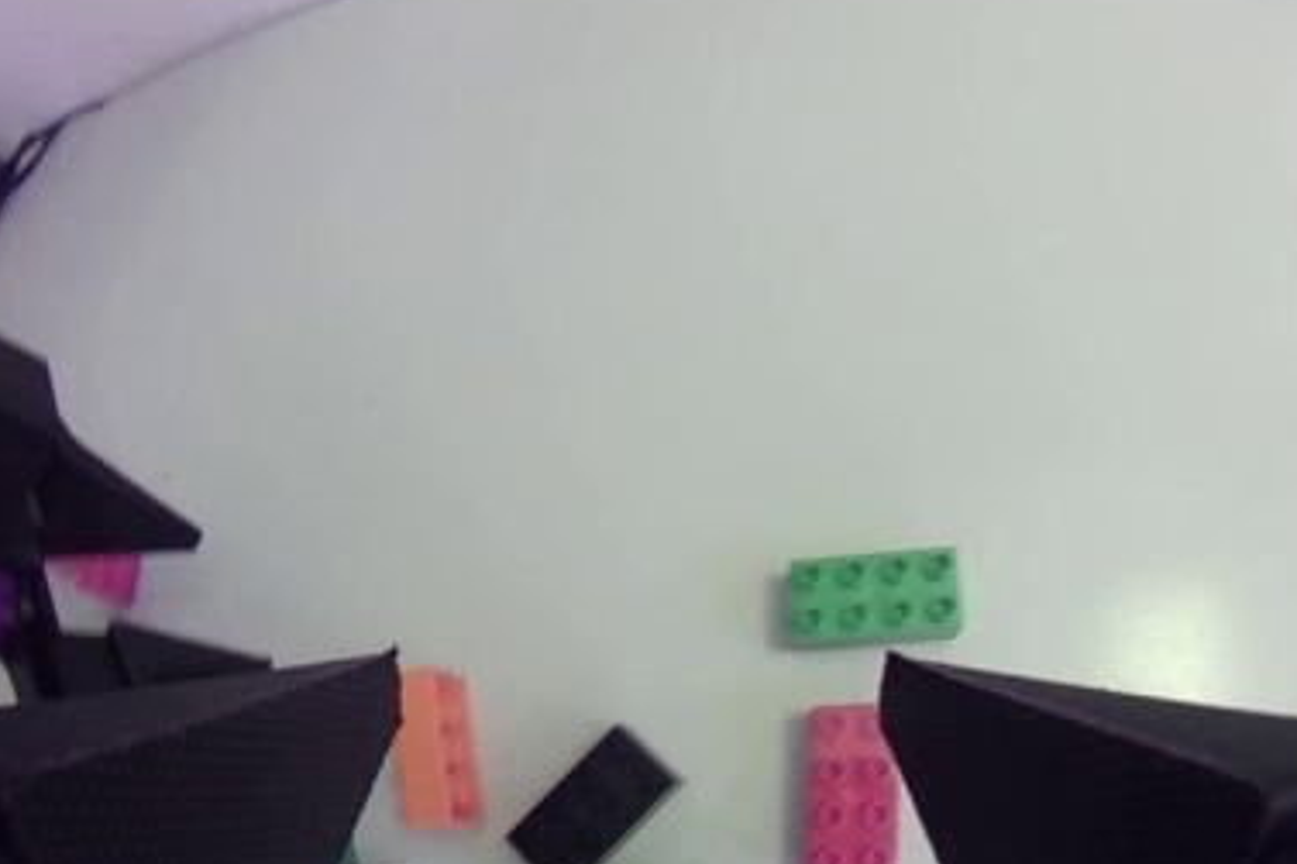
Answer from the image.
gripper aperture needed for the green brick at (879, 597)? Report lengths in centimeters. 3.2 centimeters
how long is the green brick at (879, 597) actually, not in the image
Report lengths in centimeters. 6.7 centimeters
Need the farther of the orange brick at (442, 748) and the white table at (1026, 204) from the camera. the white table
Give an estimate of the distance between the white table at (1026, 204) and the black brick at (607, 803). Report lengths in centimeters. 33.1 centimeters
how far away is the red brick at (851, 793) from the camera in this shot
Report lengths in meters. 0.246 meters
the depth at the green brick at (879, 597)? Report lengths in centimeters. 27.1 centimeters
